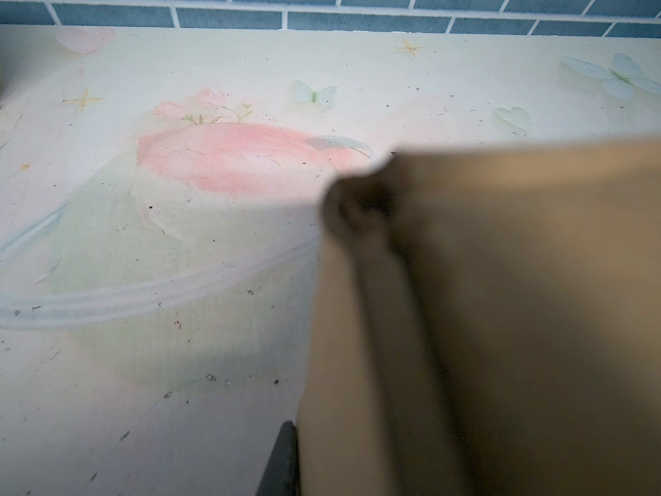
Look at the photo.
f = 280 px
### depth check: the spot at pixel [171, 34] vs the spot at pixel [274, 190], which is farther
The spot at pixel [171, 34] is further.

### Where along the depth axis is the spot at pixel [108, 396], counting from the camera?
Approximately 4.9 inches.

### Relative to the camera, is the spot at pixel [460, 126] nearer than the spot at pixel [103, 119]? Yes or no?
No

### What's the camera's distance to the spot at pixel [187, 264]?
It's roughly 6.6 inches from the lens.

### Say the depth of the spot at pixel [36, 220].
I'd say 6.5 inches.

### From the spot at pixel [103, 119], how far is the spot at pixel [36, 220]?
Just about 3.9 inches.

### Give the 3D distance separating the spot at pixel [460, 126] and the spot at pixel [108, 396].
Looks like 13.0 inches.

